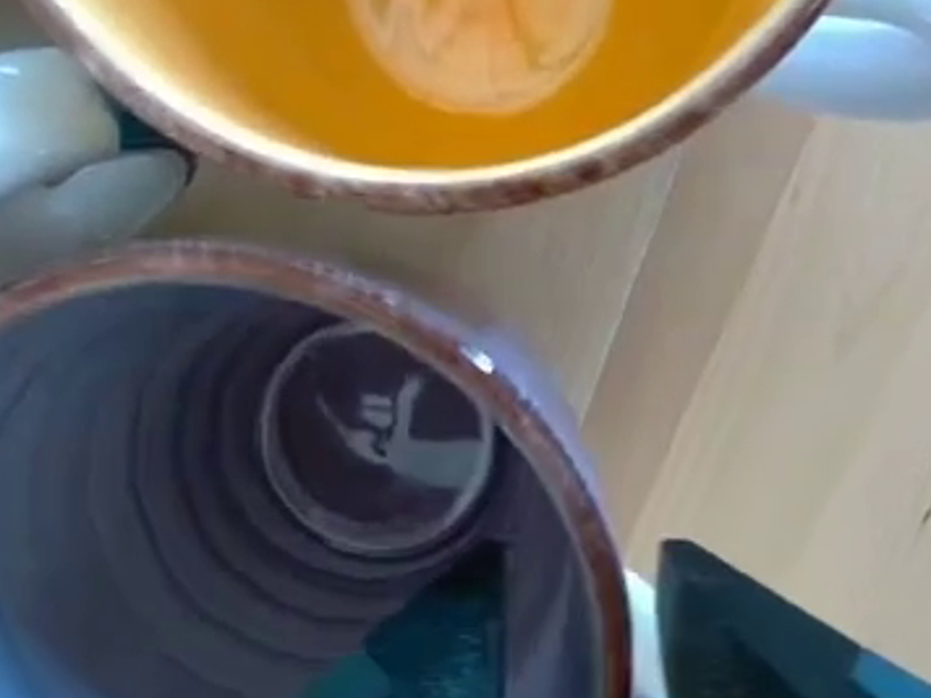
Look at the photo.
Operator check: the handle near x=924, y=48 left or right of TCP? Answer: right
